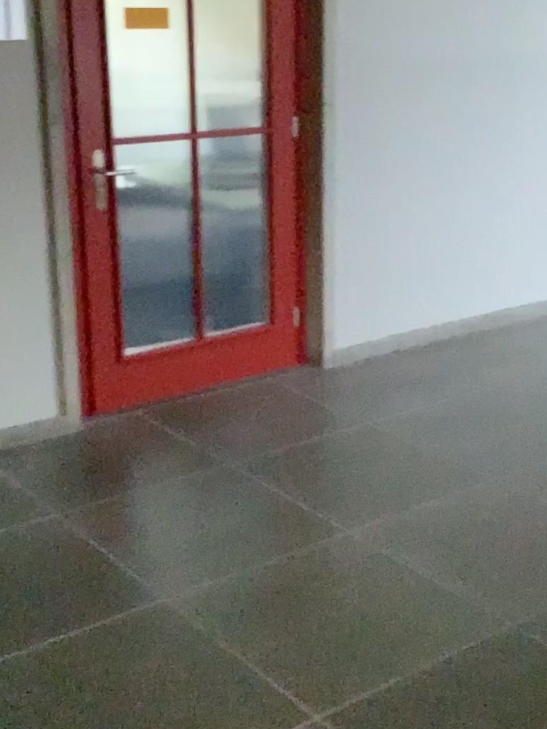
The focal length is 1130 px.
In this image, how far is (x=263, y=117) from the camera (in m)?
4.80

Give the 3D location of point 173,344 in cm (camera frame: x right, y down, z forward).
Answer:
(-43, -9, 491)

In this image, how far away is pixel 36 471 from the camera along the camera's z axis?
13.5 feet

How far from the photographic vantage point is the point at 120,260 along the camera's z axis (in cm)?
467

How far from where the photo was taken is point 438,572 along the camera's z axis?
3370mm

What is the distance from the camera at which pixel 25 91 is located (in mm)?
4093

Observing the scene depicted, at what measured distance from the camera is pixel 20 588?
330 centimetres

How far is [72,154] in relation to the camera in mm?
4324

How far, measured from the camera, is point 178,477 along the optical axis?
4.07 metres

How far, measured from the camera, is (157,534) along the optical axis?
3.63 metres

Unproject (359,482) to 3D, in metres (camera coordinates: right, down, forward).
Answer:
(0.30, 0.41, 4.01)
